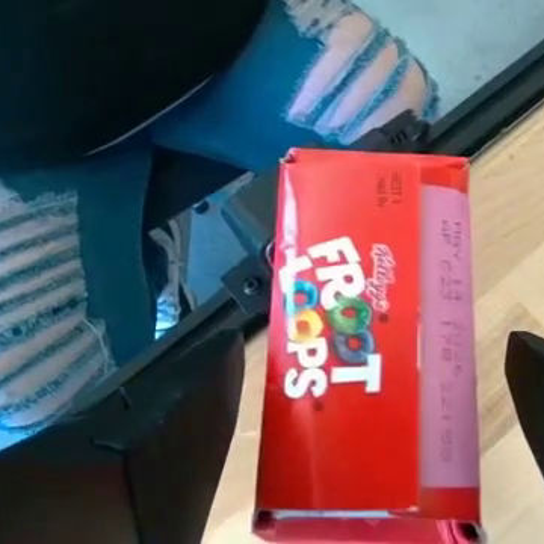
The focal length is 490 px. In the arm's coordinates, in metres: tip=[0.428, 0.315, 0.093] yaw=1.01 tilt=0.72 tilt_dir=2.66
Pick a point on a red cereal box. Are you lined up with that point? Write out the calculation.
Red cereal box: pixel (369, 445)
Where the gripper would land if lowered vertically: (381, 352)
Gap right in the picture ≈ -0.002 m
Gap up in the picture ≈ -0.020 m
Picture right, in the arm's axes = (cos(yaw), sin(yaw)) = (cos(1.01), sin(1.01)) = (0.532, 0.847)
Picture up, in the arm's axes = (-sin(yaw), cos(yaw)) = (-0.847, 0.532)
Move = gap right * picture right + gap up * picture up = -0.002 * (0.532, 0.847) + (-0.020) * (-0.847, 0.532) = (0.016, -0.012) m
Target = tip + move = (0.428, 0.315) + (0.016, -0.012) = (0.444, 0.303) m
Distance to move = sqrt(0.016^2 + (-0.012)^2) = 0.02000 m
Lined up (within 0.02 m)? 0.02000 >= 0.02, so no
